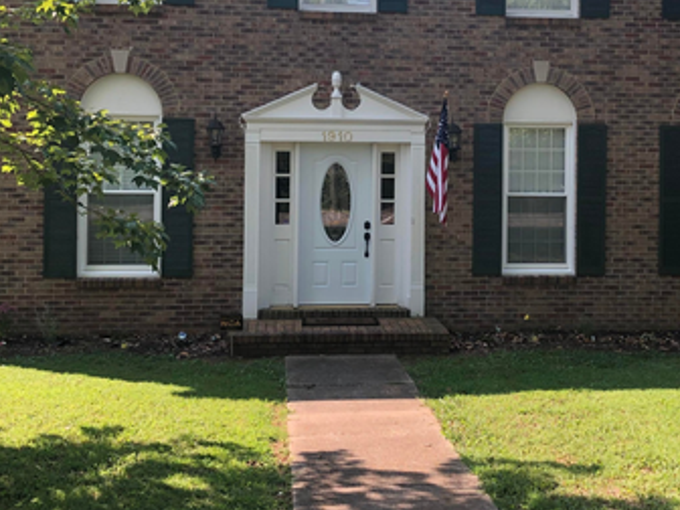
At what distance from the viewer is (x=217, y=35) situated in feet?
39.3

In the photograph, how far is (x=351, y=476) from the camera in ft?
20.6

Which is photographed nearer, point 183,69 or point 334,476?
point 334,476

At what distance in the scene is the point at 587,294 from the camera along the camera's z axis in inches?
482

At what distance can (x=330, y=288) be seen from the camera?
12.3 metres

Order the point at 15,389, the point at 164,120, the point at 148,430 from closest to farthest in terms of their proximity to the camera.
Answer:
the point at 148,430 < the point at 15,389 < the point at 164,120

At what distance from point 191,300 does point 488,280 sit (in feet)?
12.0

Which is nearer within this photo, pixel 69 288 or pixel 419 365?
pixel 419 365

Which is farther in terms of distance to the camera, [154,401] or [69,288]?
[69,288]

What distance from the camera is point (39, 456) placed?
6.69 metres

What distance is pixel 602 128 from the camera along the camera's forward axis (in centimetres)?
1214

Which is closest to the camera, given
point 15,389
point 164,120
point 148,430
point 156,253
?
point 156,253

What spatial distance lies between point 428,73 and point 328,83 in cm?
123

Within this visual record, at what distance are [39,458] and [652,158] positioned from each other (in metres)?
8.52

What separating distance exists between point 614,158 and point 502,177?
1449mm

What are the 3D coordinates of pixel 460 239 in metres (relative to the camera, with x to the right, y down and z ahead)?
(1.50, -0.19, 12.17)

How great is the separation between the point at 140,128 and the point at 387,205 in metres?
6.38

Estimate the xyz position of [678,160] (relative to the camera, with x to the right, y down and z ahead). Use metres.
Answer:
(4.32, -1.20, 12.20)

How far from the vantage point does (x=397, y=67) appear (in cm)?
1206

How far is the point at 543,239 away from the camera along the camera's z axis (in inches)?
486

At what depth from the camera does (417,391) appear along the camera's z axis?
29.4ft

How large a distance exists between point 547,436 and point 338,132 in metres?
5.77

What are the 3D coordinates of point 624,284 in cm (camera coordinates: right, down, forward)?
(362, 37, 1227)
